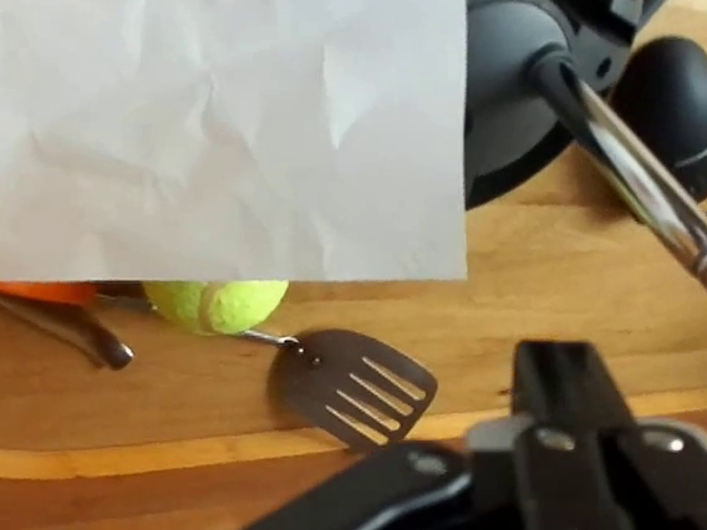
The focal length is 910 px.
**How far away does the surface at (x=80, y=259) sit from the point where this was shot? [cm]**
30

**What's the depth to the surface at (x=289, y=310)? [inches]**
18

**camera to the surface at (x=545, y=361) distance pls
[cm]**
16

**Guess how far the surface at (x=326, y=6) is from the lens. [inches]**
11

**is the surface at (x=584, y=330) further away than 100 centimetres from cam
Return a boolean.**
false

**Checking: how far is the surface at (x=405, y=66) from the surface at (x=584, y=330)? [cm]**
32

